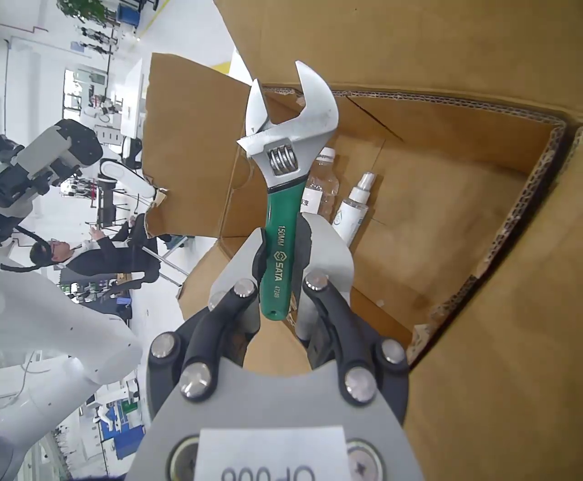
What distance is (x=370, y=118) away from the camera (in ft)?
0.75

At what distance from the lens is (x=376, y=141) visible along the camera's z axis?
0.31m

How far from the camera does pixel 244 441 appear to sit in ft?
0.15

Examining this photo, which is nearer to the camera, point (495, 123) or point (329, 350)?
point (329, 350)

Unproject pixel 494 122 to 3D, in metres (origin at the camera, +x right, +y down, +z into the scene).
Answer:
(0.133, -0.068, 0.123)

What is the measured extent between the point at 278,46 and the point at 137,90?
2014 millimetres

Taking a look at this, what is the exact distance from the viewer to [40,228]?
176.29 inches

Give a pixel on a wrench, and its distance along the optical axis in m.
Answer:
(285, 181), 0.100 m

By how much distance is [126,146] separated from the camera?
403.7 centimetres

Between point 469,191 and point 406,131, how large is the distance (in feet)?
0.33

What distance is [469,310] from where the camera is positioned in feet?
0.39

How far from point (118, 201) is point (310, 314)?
17.581 ft

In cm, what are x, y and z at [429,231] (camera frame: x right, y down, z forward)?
(18.6, -0.1, 26.6)

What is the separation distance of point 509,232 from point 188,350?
6.37 inches

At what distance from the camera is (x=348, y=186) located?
13.86 inches

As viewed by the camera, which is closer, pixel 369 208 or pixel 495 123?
pixel 495 123

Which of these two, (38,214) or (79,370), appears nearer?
(79,370)

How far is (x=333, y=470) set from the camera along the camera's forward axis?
41 millimetres
